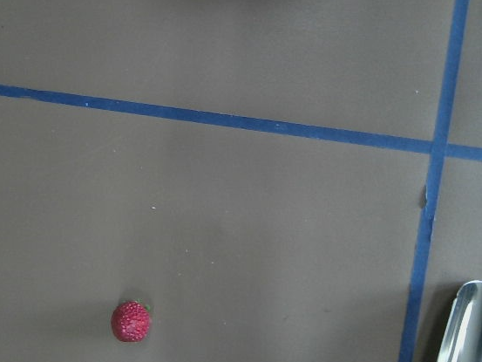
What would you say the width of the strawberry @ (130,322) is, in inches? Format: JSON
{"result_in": 1.2}
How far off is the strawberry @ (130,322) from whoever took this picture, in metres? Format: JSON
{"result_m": 0.314}
